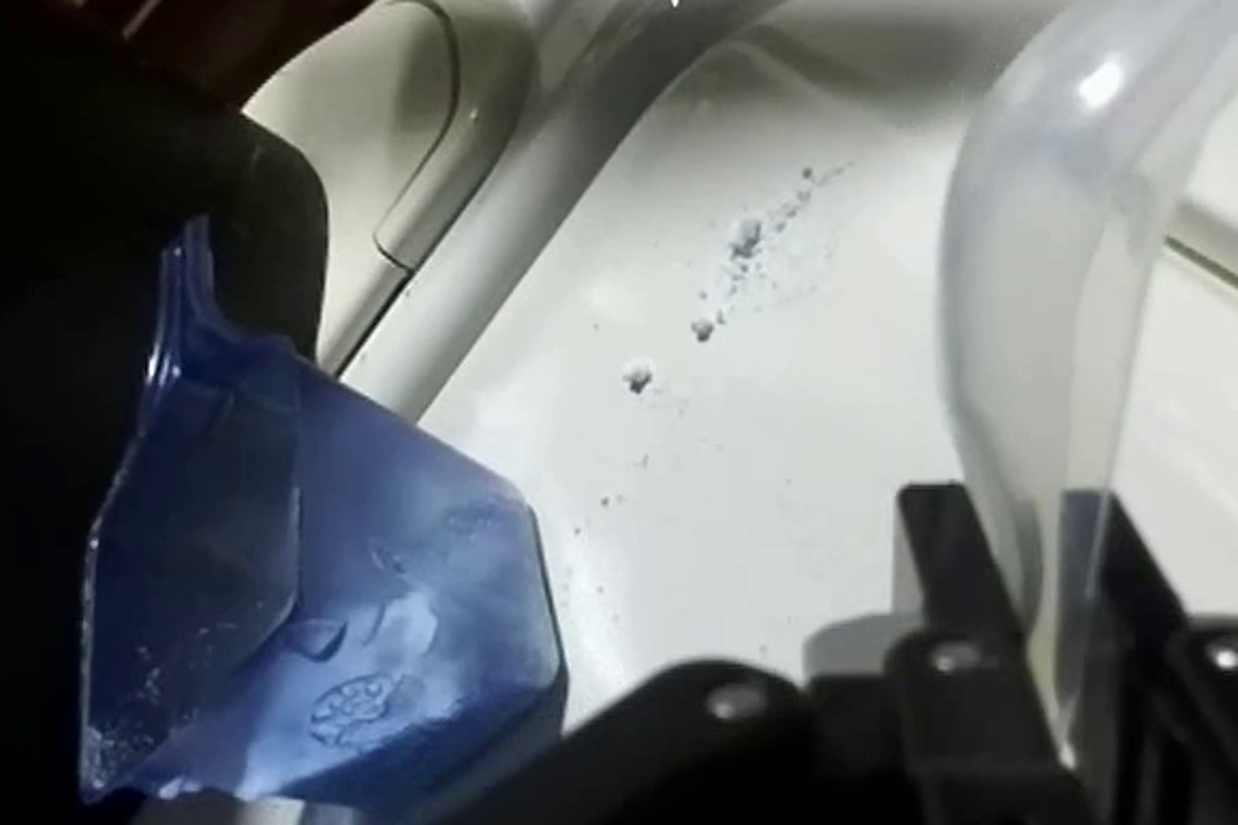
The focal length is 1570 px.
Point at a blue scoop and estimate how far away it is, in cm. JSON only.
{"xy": [428, 608], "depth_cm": 28.7}
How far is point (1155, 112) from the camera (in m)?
0.17
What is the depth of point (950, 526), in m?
0.16
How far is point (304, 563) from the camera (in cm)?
26.6
